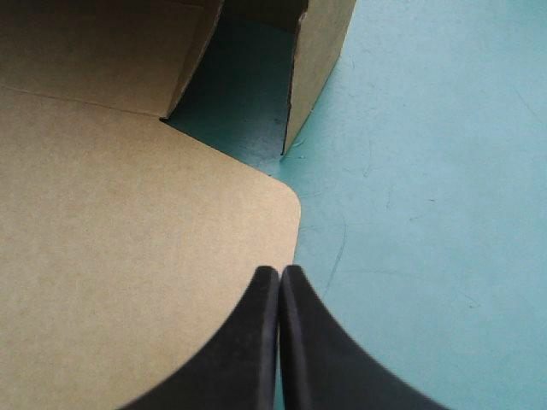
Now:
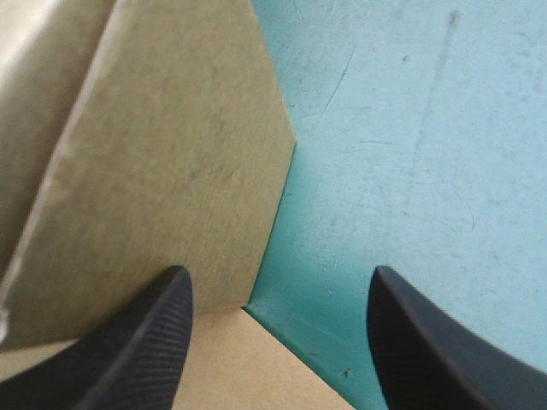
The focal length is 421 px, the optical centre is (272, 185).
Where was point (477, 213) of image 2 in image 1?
[356, 58]
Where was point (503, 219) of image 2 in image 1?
[375, 60]
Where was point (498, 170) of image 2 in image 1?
[367, 29]
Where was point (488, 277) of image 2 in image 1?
[369, 99]
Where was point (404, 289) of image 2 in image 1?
on the gripper
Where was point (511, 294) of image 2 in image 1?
[387, 109]
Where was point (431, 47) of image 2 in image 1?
out of view
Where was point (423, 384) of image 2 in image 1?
on the gripper
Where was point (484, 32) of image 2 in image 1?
out of view
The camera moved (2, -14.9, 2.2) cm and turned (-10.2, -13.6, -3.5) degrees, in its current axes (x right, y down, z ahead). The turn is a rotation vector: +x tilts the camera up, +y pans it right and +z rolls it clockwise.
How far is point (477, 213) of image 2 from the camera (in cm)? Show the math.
In image 1: (356, 58)
Lens distortion: small
Without the rotation = (356, 58) rotated by (10.2, 13.6, 3.5) degrees = (491, -36)
Disparity in y = -36 - 213 = -249 px
Pixels from centre = -36 - 185 = -221 px
Depth = (focal length × move down - pixels from centre × move ahead) / disparity = (421 × (-14.9) - (-221) × 2.2) / (-249) = (-6272.9 - (-486.2)) / (-249) = -5786.7 / (-249) = 23.2 cm
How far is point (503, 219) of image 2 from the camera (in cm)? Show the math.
In image 1: (375, 60)
Lens distortion: small
Without the rotation = (375, 60) rotated by (10.2, 13.6, 3.5) degrees = (515, -34)
Disparity in y = -34 - 219 = -253 px
Pixels from centre = -34 - 185 = -219 px
Depth = (focal length × move down - pixels from centre × move ahead) / disparity = (421 × (-14.9) - (-219) × 2.2) / (-253) = (-6272.9 - (-481.8)) / (-253) = -5791.1 / (-253) = 22.9 cm
